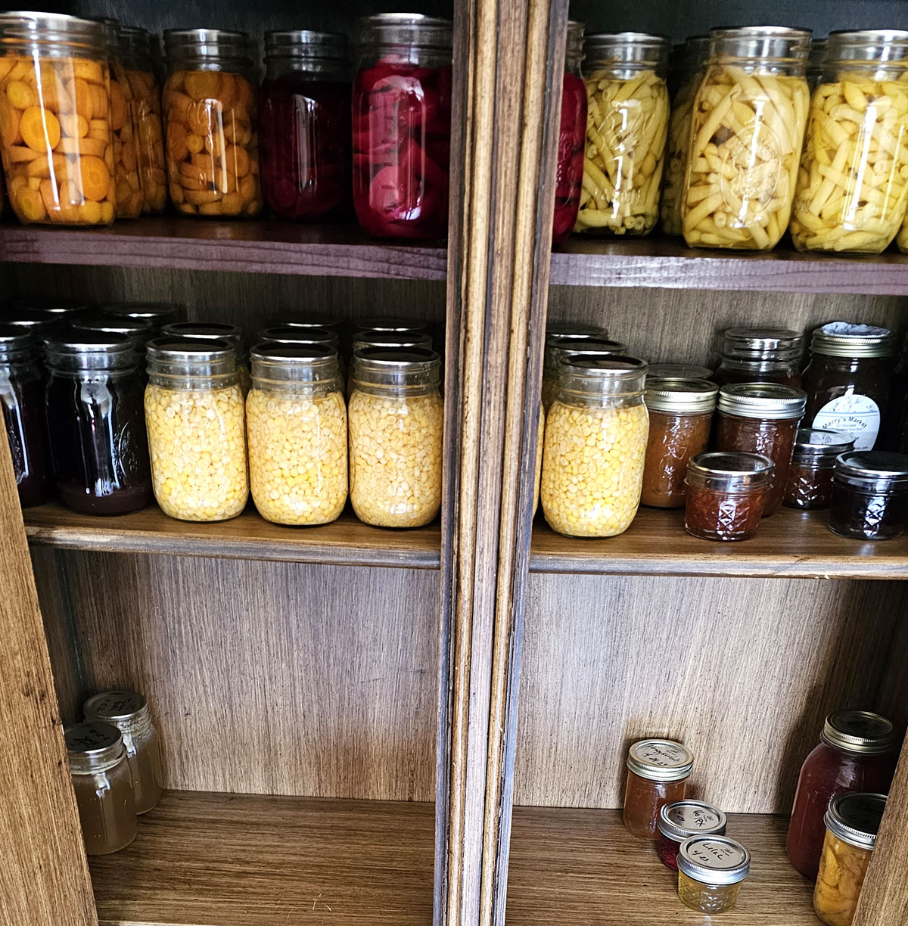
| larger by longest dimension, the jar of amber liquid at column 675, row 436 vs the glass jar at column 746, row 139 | glass jar |
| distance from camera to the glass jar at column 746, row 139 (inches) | 39.9 |
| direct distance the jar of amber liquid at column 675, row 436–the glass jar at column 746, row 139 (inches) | 10.9 |
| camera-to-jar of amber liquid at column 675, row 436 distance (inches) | 45.6 |
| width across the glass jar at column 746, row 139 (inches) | 3.5 |
